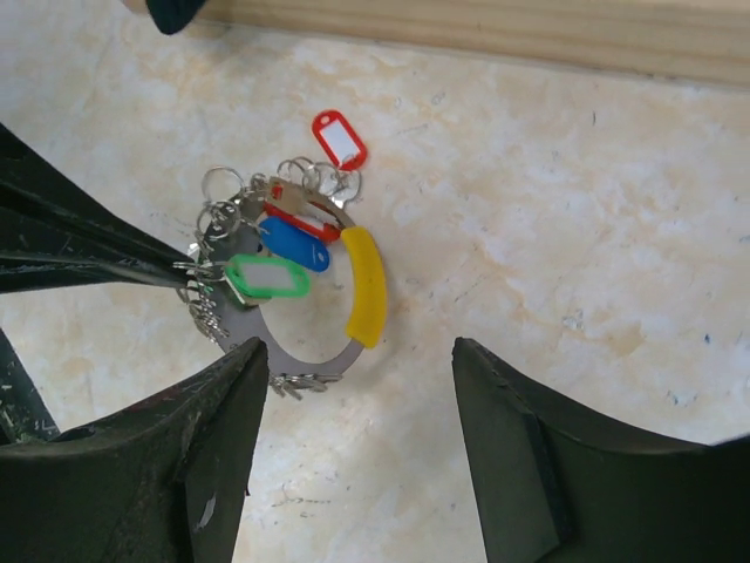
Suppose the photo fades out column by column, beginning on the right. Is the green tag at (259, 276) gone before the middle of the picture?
No
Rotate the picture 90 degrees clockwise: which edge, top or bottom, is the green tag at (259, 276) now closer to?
Top
